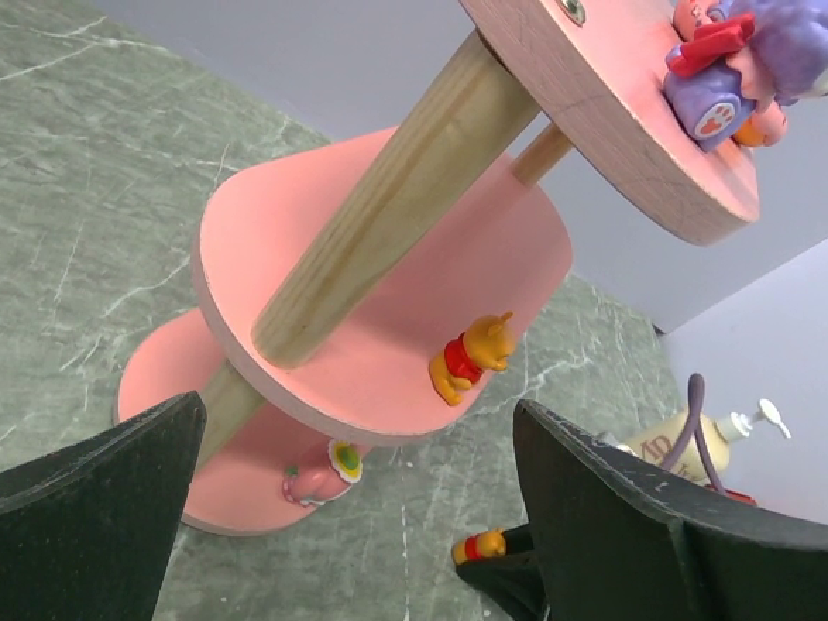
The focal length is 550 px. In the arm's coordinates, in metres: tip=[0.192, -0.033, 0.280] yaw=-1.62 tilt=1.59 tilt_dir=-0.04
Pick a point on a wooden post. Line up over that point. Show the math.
Wooden post: at (474, 106)
Spot straight below the gripper: (110, 618)
Error right in the image ≈ -0.001 m
Error up in the image ≈ 0.066 m
Image right, in the arm's axes = (cos(yaw), sin(yaw)) = (cos(-1.62), sin(-1.62)) = (-0.049, -0.999)
Image up, in the arm's axes = (-sin(yaw), cos(yaw)) = (0.999, -0.049)
Move = error right × image right + error up × image up = -0.001 × (-0.049, -0.999) + 0.066 × (0.999, -0.049) = (0.066, -0.002) m
Target = tip + move = (0.192, -0.033) + (0.066, -0.002) = (0.258, -0.035) m
Distance to move = √(0.066² + (-0.002)²) = 0.066 m
Lined up already (within 0.02 m)? 0.066 ≥ 0.02, so no
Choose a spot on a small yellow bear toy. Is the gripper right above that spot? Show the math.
Small yellow bear toy: at (484, 346)
Spot straight below the gripper: (110, 618)
Error right in the image ≈ 0.097 m
Error up in the image ≈ 0.094 m
Image right, in the arm's axes = (cos(yaw), sin(yaw)) = (cos(-1.62), sin(-1.62)) = (-0.049, -0.999)
Image up, in the arm's axes = (-sin(yaw), cos(yaw)) = (0.999, -0.049)
Move = error right × image right + error up × image up = 0.097 × (-0.049, -0.999) + 0.094 × (0.999, -0.049) = (0.089, -0.102) m
Target = tip + move = (0.192, -0.033) + (0.089, -0.102) = (0.281, -0.135) m
Distance to move = √(0.089² + (-0.102)²) = 0.135 m
Lined up (within 0.02 m)? 0.135 ≥ 0.02, so no
